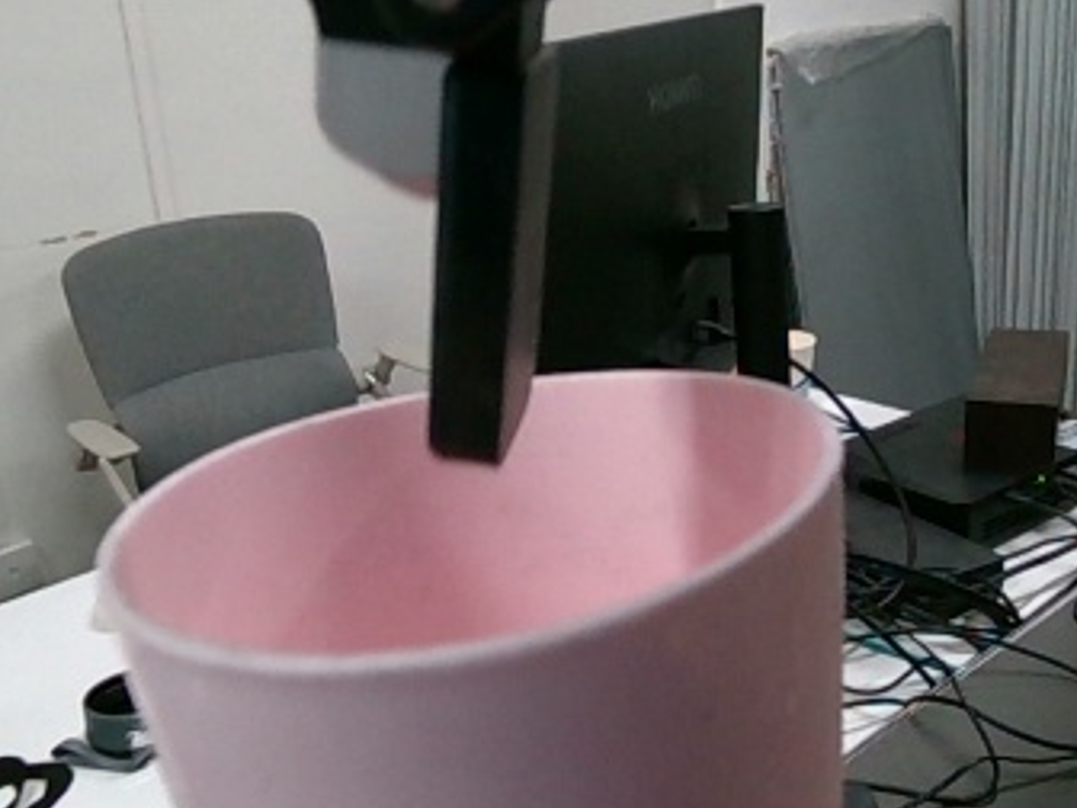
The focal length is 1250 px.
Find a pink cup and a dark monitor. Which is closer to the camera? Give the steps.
Pink cup: pixel (495, 729), depth ≈ 8.6 cm
Dark monitor: pixel (658, 104), depth ≈ 89.1 cm
Comparison: 8.6 < 89.1
Closer to the camera: pink cup
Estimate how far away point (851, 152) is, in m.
2.328
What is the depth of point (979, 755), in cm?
81.5
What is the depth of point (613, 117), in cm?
82.1
